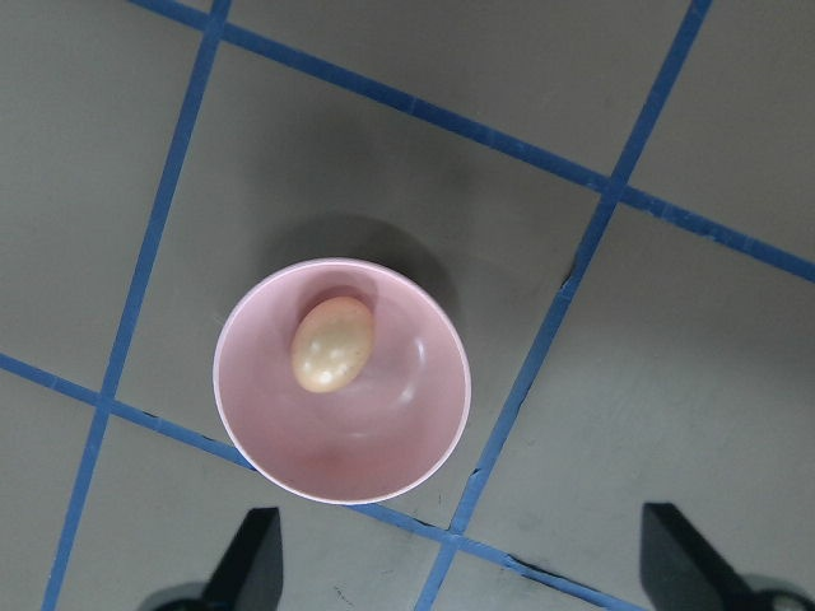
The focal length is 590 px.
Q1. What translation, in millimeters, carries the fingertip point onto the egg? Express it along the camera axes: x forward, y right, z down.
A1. (162, -56, -37)

